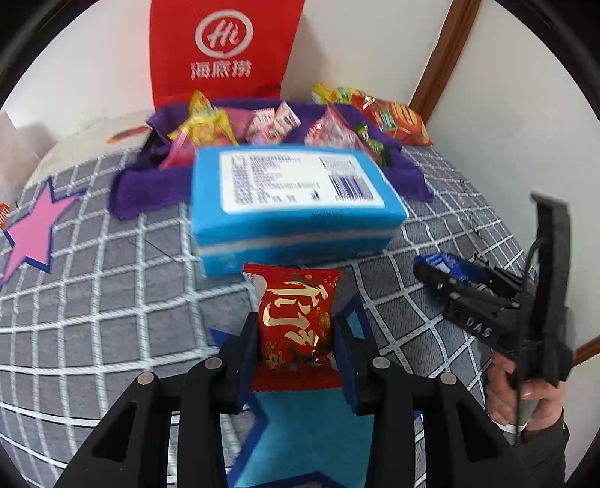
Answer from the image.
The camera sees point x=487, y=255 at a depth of 25 cm.
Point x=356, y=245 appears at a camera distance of 18 cm.
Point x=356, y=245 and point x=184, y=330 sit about 14 cm from each other.
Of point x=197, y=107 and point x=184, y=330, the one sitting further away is point x=197, y=107.
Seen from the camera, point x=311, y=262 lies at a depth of 18 cm.
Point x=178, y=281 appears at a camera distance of 15 cm.
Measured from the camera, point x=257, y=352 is 10 cm away.
